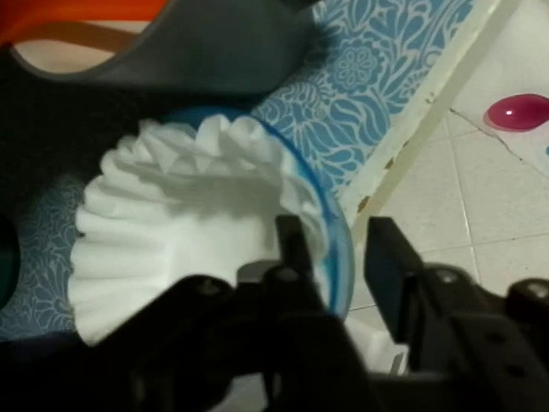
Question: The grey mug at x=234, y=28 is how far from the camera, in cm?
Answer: Roughly 18.2 centimetres.

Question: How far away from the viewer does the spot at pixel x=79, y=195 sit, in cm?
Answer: Roughly 29.7 centimetres.

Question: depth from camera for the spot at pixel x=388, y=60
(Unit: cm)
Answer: Roughly 21.7 centimetres.

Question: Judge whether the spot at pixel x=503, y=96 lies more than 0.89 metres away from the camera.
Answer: No.

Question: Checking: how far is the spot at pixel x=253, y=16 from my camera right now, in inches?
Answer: Roughly 7.3 inches.

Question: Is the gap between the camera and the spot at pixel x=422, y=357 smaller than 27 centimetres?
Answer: Yes.

